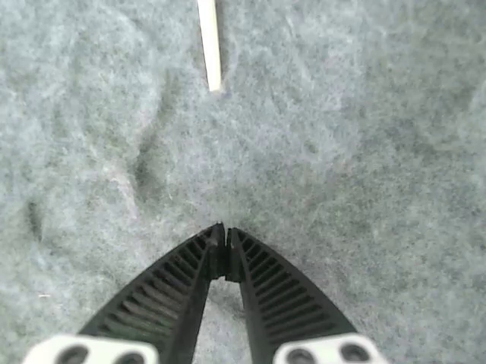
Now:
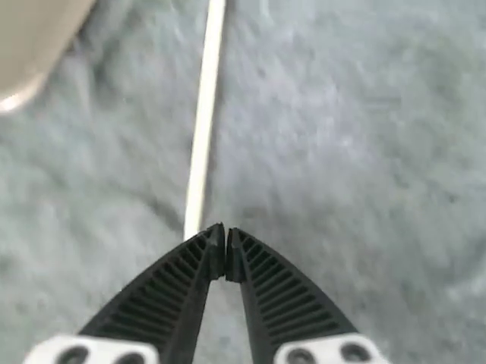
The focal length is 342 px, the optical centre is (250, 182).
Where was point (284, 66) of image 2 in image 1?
[331, 139]
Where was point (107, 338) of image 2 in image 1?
on the gripper
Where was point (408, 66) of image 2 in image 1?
[476, 116]
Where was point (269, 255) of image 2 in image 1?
on the gripper
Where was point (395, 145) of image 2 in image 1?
[470, 206]
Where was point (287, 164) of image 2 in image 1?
[349, 243]
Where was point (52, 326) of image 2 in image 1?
out of view
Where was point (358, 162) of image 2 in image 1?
[428, 231]
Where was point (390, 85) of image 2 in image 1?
[457, 141]
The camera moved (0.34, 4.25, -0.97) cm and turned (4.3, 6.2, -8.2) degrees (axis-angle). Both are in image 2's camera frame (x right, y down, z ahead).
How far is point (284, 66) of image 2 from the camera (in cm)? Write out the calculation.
Match in image 1: (331, 139)
Lens distortion: small
With the camera's turn undone = (331, 139) rotated by (-4.3, -6.2, 8.2) degrees = (296, 174)
Parallax in y = 174 - 66 = 108 px
Pixels from centre = 174 - 182 = -8 px
Depth = (focal length * move down - pixels from centre * move ahead) / parallax = (342 * 4.25 - (-8) * (-0.97)) / 108 = (1453.5 - 7.76) / 108 = 1445.74 / 108 = 13.4 cm
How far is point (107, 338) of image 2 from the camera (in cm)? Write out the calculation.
Match in image 1: it moves with the camera, so can't triangulate
Depth ≈ 7.7 cm
